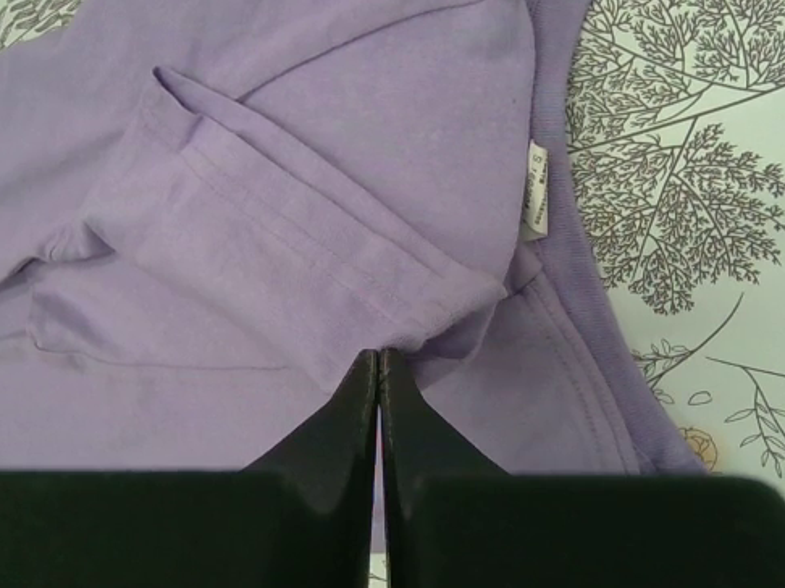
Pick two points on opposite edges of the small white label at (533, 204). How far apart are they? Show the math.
Actual size ≈ 3.1 cm
Opposite edges: (533, 142), (533, 239)
Apparent size = 239 − 142 = 97 px
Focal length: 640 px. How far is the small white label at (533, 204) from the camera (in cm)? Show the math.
Depth = focal length × actual size ÷ apparent size = 640 × 3.1 ÷ 97 = 20.5 cm
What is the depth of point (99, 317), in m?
0.29
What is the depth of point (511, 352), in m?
0.21
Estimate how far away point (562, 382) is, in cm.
20.9
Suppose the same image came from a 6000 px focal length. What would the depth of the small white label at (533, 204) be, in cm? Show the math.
Depth = focal length × actual size ÷ apparent size = 6000 × 3.1 ÷ 97 = 191.8 cm
